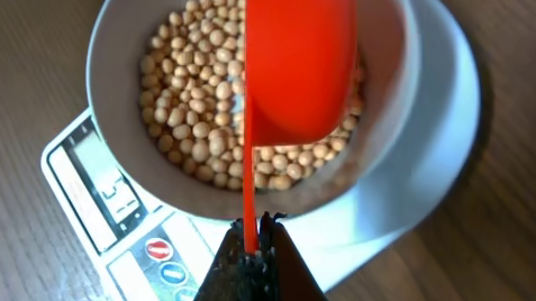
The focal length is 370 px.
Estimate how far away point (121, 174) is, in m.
0.199
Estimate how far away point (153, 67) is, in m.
0.161
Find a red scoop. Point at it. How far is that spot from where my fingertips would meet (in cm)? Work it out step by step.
Where the fingertips would meet: pixel (245, 260), depth ≈ 9.5 cm
Red scoop: pixel (300, 38), depth ≈ 8.8 cm
Forward = object depth − fingertip depth = 8.8 − 9.5 = -0.7 cm
Right of the fingertips ≈ 1.3 cm
Down from the fingertips ≈ -5.6 cm
Straight-line distance = √(forward² + right² + down²) = √((-0.7)² + 1.3² + (-5.6)²) = 5.8 cm
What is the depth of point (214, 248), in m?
0.181
